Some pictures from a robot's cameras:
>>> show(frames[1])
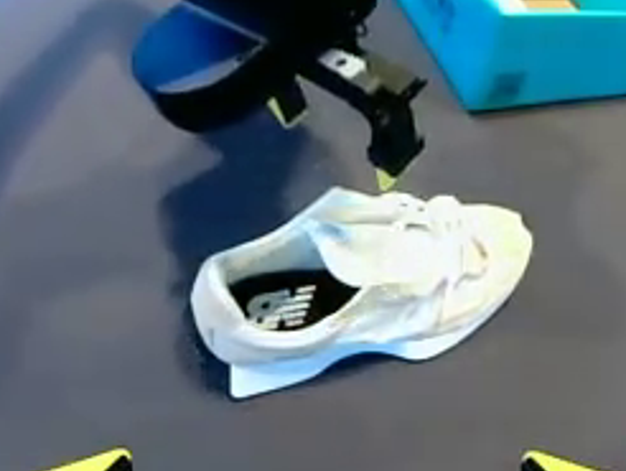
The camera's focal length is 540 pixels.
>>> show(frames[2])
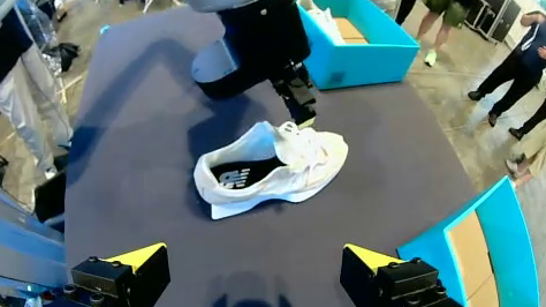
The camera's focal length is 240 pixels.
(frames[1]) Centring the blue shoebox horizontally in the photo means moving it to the left.
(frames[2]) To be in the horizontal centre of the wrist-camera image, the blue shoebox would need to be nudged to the left.
